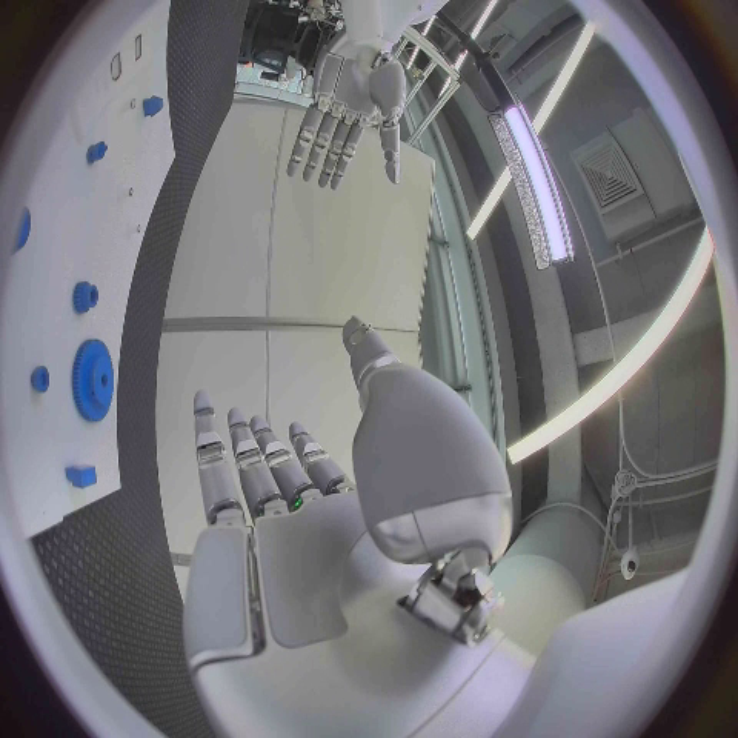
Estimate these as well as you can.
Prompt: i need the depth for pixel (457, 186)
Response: It's roughly 1.878m from the lens.

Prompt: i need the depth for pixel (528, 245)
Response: It's roughly 1.535m from the lens.

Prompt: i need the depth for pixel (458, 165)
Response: It's roughly 1.905m from the lens.

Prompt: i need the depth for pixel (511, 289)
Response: It's roughly 1.735m from the lens.

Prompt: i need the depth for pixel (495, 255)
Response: It's roughly 1.850m from the lens.

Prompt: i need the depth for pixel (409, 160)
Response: It's roughly 1.105m from the lens.

